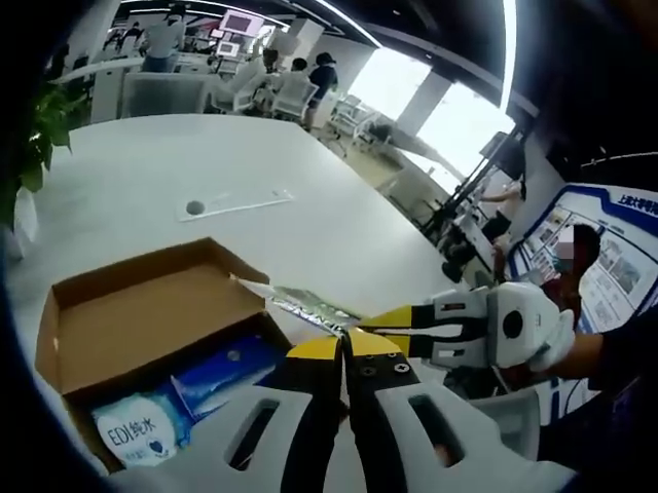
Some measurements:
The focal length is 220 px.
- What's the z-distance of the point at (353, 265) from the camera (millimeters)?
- around 489 millimeters
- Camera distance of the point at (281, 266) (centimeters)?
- around 38.9 centimeters
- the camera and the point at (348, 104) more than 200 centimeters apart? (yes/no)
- yes
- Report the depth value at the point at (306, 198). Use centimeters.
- around 58.8 centimeters
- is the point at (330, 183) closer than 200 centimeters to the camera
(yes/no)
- yes
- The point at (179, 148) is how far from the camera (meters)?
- around 0.458 meters
